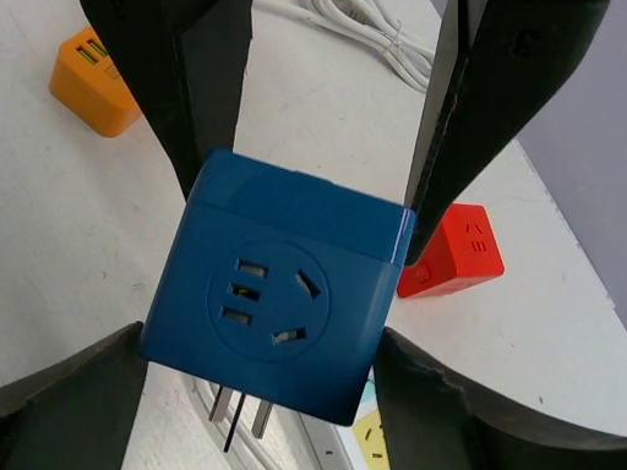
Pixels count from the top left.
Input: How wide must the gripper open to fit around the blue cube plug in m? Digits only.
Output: 0.057
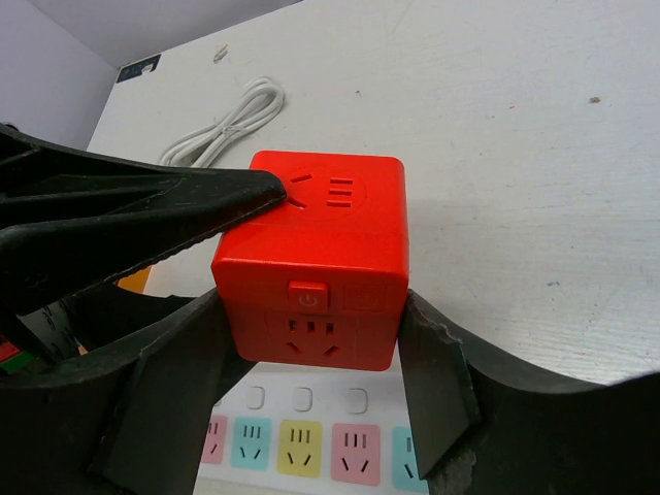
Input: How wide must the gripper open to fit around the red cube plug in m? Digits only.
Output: 0.056
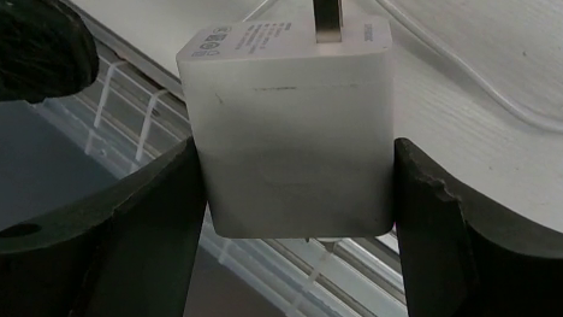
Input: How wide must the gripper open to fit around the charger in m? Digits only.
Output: 0.051
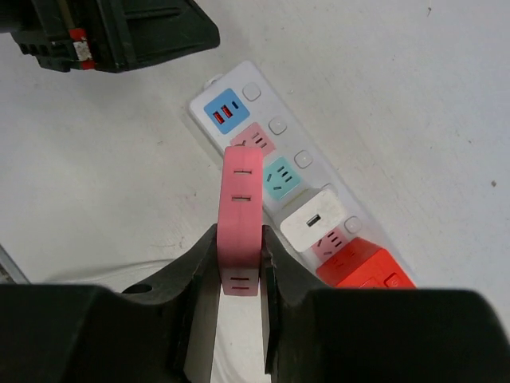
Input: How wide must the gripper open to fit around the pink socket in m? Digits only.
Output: 0.016
